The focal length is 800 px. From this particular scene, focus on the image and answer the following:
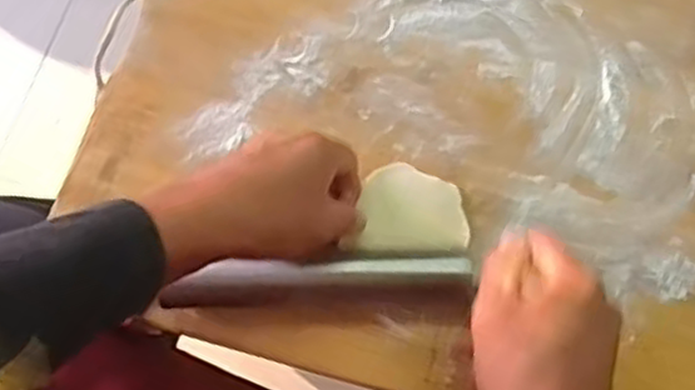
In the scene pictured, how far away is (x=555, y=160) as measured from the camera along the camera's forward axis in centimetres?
56.3

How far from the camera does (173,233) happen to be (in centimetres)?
41.9

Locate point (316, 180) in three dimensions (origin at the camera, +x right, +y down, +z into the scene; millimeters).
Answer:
(-17, -9, 478)

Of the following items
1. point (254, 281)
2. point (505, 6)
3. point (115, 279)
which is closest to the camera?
point (115, 279)

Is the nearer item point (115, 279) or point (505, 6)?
point (115, 279)

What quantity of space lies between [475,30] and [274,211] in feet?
0.76

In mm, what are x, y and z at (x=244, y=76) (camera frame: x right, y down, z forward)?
(-74, -88, 597)

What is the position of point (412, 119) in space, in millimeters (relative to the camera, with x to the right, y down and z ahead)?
(48, -56, 579)

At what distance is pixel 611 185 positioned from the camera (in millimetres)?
554

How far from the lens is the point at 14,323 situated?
368 millimetres

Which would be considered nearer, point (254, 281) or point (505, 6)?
point (254, 281)

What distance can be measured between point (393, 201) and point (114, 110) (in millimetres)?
213

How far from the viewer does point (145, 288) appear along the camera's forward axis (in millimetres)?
416

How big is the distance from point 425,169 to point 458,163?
2.5 cm

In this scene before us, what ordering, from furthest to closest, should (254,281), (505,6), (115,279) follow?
1. (505,6)
2. (254,281)
3. (115,279)

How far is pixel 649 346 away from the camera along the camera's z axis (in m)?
0.53

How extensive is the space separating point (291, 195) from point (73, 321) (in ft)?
0.43

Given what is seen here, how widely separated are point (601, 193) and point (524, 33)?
135 millimetres

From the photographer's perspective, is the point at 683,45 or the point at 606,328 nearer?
the point at 606,328

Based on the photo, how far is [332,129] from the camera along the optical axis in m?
0.58

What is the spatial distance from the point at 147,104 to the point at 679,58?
1.289 ft

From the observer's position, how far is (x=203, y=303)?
20.82 inches

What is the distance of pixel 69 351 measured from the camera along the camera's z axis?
400 millimetres
